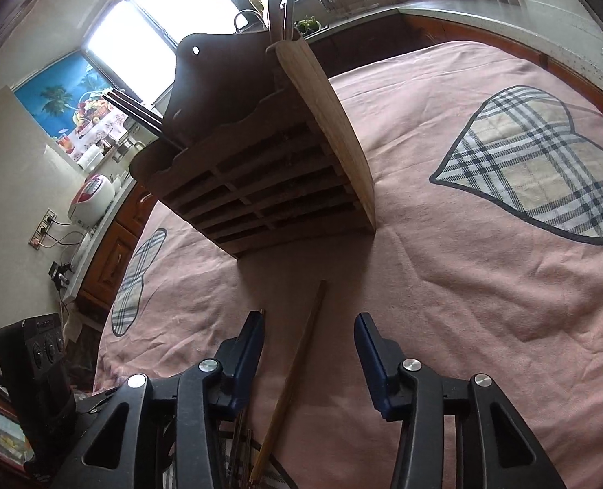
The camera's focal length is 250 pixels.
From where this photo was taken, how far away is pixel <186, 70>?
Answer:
Maybe 145mm.
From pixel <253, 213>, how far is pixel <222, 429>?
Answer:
I'd say 166mm.
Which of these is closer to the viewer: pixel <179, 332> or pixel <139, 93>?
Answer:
I'd say pixel <179, 332>.
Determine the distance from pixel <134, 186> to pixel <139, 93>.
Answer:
approx 1539mm
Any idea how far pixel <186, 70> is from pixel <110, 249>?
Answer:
Just about 1074mm.
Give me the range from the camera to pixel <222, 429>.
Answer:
Approximately 141mm.
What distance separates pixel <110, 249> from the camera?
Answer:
Roughly 884mm from the viewpoint.
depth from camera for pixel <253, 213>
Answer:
Somewhere near 184mm.
